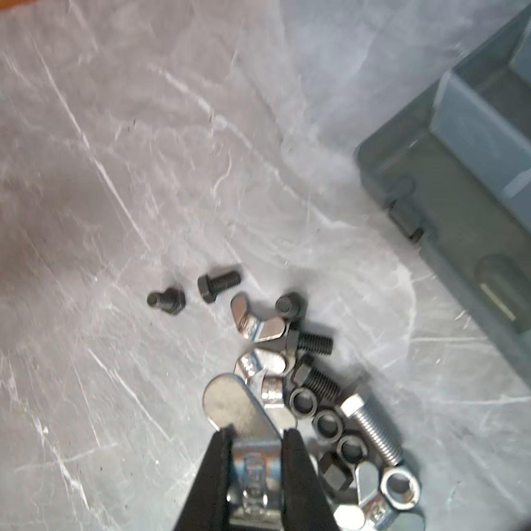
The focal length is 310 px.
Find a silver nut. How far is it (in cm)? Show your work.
Position in the image: (400, 486)
Opposite edges: (386, 498), (414, 476)
Size in pixels = √((414 − 386)² + (498 − 476)²) = 36 px
Real size ≈ 2.2 cm
Depth = focal length × real size / size in pixels = 310 × 2.2 / 36 = 18.9 cm
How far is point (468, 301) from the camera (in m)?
0.206
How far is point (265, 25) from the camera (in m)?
0.302
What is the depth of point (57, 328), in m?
0.333
